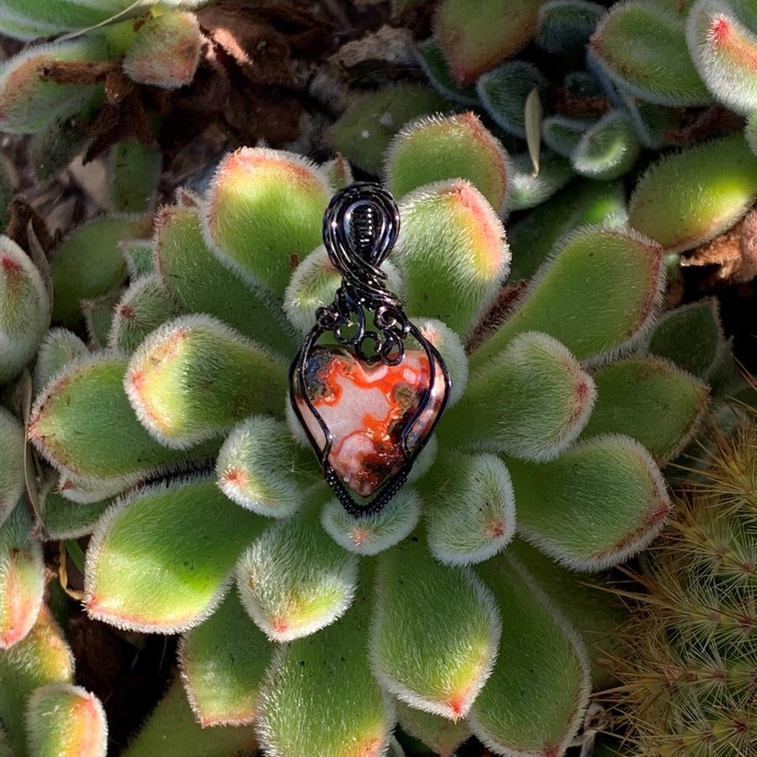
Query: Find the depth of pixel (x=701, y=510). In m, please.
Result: 0.225
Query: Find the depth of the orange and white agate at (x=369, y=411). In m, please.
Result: 0.213
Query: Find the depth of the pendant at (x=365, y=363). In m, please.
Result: 0.212
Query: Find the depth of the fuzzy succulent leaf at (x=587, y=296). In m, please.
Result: 0.228
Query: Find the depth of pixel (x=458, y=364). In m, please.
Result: 0.219
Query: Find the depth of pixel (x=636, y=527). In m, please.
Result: 0.213
